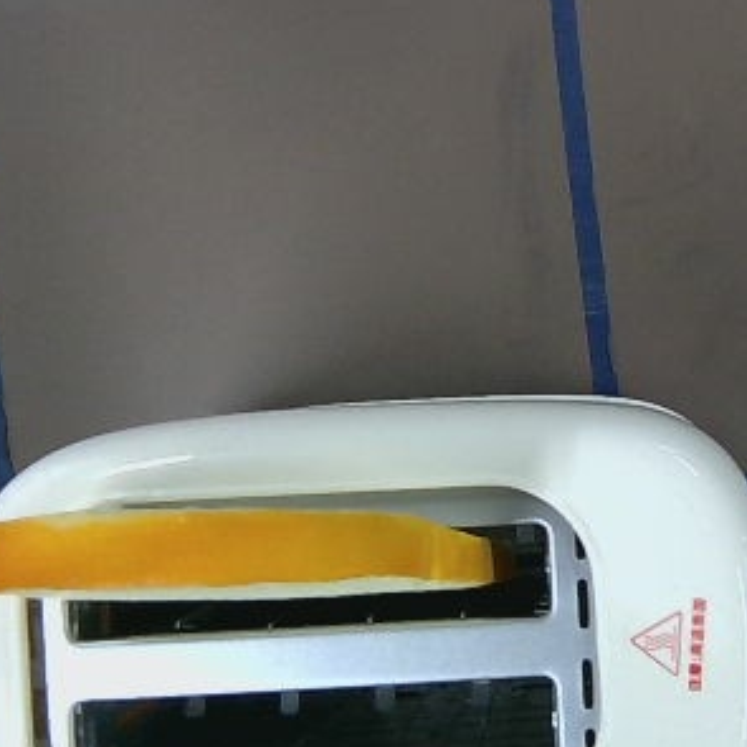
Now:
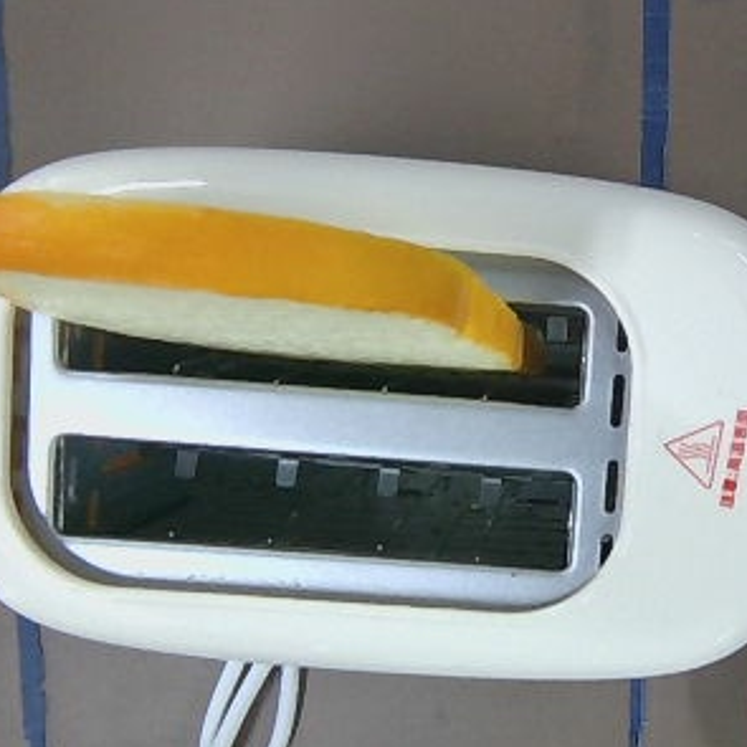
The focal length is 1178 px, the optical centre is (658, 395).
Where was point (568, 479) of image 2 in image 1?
[548, 681]
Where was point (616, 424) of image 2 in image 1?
[584, 625]
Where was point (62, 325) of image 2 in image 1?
[70, 603]
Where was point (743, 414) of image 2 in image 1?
[698, 602]
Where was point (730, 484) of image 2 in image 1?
[696, 669]
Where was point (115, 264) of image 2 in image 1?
[116, 571]
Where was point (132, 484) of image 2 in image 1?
[148, 732]
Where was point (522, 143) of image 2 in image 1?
[478, 351]
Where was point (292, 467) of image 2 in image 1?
[293, 696]
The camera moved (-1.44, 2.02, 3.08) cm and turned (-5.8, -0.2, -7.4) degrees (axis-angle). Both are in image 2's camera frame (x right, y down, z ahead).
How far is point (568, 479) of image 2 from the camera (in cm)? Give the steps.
In image 1: (548, 681)
Lens distortion: small
Corrected for the turn = (548, 681) rotated by (5.8, 0.2, 7.4) degrees = (526, 542)
Disparity in y = 542 - 479 = 63 px
Pixels from centre = 542 - 395 = 147 px
Depth = (focal length × move down - pixels from centre × move ahead) / disparity = (1178 × 2.02 - 147 × 3.08) / 63 = (2379.56 - 452.76) / 63 = 1926.8 / 63 = 30.6 cm
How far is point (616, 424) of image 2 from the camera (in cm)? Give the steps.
In image 1: (584, 625)
Lens distortion: small
Corrected for the turn = (584, 625) rotated by (5.8, 0.2, 7.4) degrees = (568, 493)
Disparity in y = 493 - 424 = 69 px
Pixels from centre = 493 - 395 = 98 px
Depth = (focal length × move down - pixels from centre × move ahead) / disparity = (1178 × 2.02 - 98 × 3.08) / 69 = (2379.56 - 301.84) / 69 = 2077.72 / 69 = 30.1 cm
